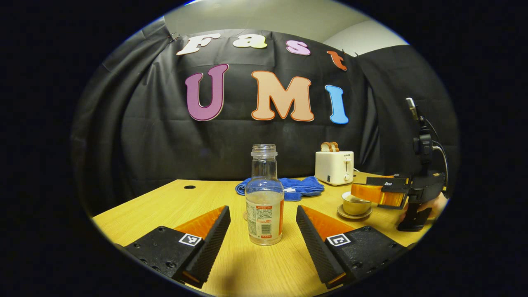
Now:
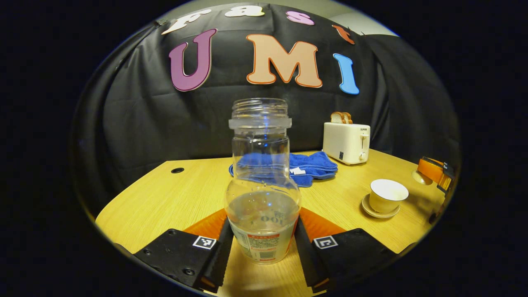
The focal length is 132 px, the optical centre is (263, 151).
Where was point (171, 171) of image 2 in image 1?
[184, 187]
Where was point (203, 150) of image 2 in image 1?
[212, 173]
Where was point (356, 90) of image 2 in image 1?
[345, 120]
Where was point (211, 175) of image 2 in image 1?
[219, 194]
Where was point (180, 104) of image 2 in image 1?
[194, 131]
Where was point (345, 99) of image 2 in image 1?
[335, 129]
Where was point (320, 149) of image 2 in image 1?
[312, 174]
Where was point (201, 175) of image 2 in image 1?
[211, 192]
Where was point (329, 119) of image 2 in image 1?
[319, 149]
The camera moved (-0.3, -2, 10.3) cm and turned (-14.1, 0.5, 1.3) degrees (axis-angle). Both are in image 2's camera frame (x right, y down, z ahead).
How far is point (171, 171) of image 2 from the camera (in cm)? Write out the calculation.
Same point in image 1: (184, 187)
Lens distortion: too large to triangulate
Depth by eye ≈ 40.8 cm
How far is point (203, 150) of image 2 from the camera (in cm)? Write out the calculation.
Same point in image 1: (212, 173)
Lens distortion: small
Without the rotation = (212, 173) rotated by (14.1, -0.5, -1.3) degrees = (211, 141)
Shift in y = 141 - 150 = -9 px, too small to triangulate
Depth by eye ≈ 53.9 cm
